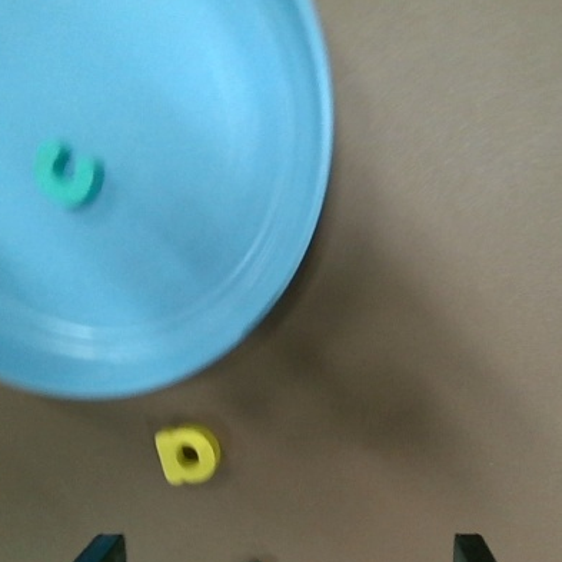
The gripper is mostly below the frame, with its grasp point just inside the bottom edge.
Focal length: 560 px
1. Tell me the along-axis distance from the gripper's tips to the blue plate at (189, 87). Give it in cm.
Around 5.2 centimeters forward.
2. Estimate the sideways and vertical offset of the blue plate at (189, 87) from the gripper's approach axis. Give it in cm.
You'd move 4.0 centimeters left and 15.0 centimeters up.
